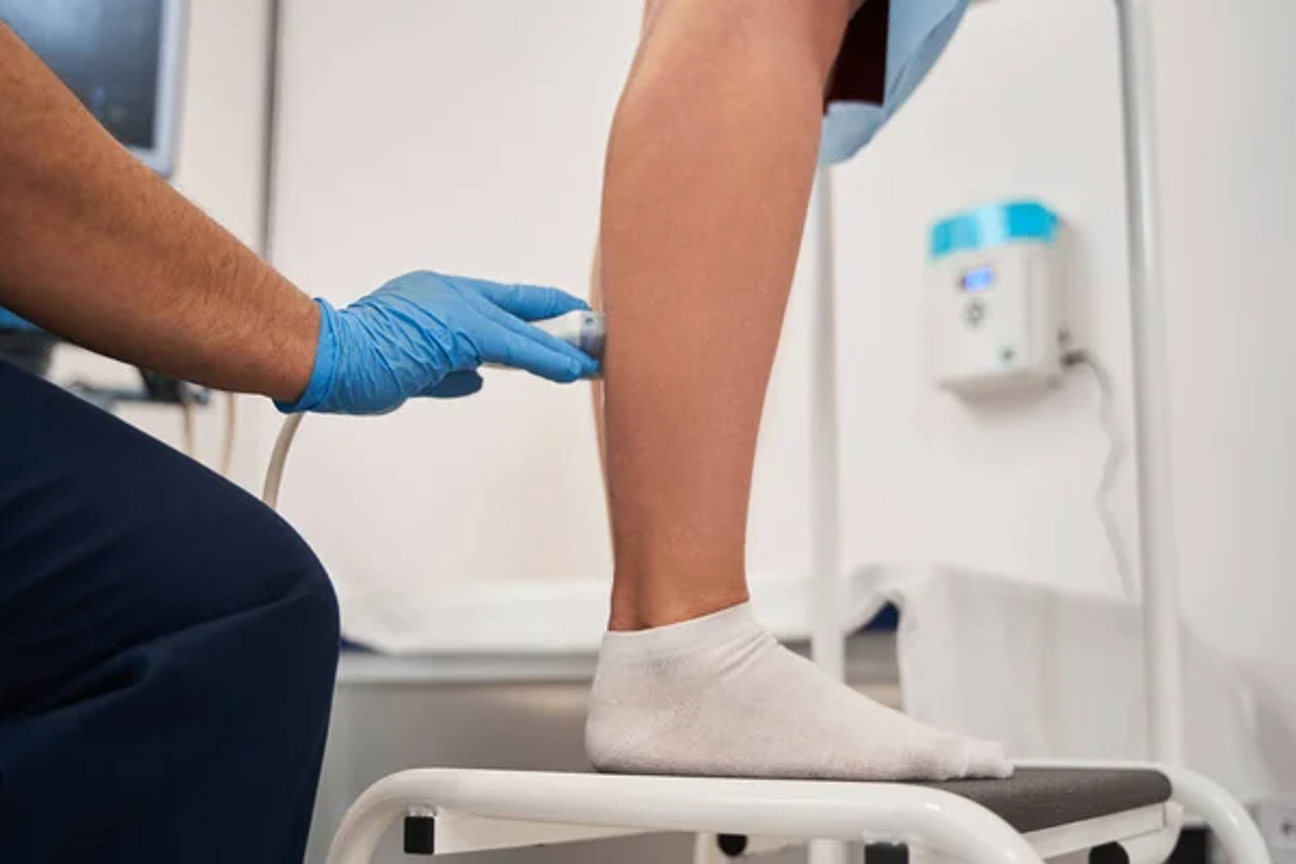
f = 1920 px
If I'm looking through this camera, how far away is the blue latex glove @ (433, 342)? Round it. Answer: 1.2 m
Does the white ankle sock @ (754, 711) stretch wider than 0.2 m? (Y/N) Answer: N
